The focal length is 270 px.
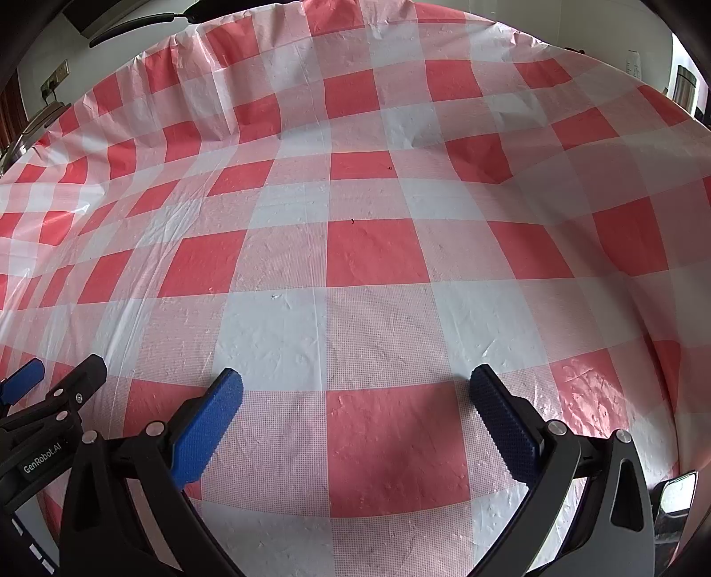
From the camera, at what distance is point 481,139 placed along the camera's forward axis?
21.4 cm

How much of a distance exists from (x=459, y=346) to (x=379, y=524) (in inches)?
3.52

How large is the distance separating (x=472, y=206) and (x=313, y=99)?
210 millimetres

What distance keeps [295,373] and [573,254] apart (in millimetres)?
211

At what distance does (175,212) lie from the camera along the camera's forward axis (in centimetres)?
20.2

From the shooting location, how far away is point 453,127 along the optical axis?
0.738ft

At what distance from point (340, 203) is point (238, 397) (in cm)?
14.6

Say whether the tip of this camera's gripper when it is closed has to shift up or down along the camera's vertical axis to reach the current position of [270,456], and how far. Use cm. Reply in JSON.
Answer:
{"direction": "down", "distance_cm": 3.1}

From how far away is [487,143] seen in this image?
0.212 m

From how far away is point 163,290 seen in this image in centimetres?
14.9

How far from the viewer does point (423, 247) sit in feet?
0.541

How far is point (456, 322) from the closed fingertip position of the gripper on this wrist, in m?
0.055

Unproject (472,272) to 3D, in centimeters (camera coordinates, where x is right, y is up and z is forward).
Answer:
(6.9, 1.3, 15.3)

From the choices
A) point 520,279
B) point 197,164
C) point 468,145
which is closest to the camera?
point 520,279

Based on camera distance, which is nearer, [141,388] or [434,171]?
[141,388]

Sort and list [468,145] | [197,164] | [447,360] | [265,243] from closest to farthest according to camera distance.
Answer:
[447,360]
[265,243]
[468,145]
[197,164]

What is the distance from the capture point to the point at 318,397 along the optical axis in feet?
0.370

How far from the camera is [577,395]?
103 millimetres

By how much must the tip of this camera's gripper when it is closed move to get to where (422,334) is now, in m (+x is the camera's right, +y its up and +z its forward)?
(0.031, 0.017, 0.001)

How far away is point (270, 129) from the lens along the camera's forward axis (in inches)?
10.57

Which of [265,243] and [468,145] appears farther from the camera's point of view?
[468,145]

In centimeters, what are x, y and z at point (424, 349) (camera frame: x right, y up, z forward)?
(3.2, -2.6, 12.5)

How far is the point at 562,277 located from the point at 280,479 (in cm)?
20.3

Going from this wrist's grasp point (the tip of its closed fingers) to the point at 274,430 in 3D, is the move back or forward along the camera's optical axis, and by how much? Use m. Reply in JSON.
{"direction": "back", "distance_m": 0.026}

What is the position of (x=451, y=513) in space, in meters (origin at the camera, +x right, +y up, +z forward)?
(0.039, -0.088, 0.079)

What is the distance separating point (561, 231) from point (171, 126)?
44.7 cm

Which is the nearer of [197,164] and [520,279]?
[520,279]
